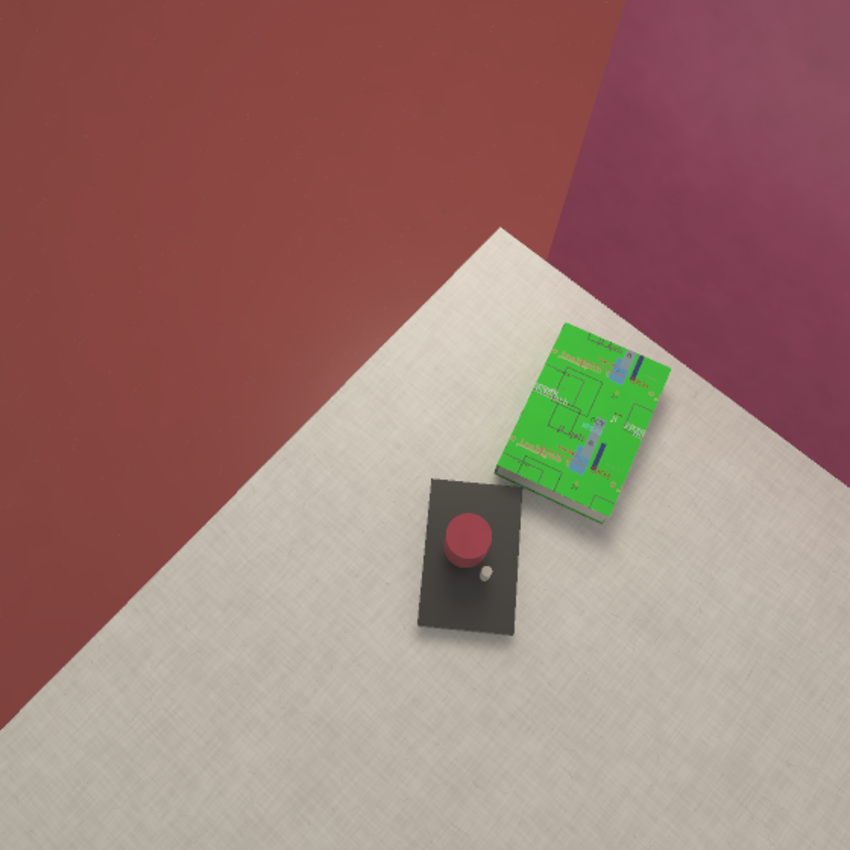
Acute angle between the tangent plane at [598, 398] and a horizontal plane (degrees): 0
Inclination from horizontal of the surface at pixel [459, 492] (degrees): 0
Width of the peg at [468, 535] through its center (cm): 4.5
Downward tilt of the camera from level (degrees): 70
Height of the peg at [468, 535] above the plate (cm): 5.0
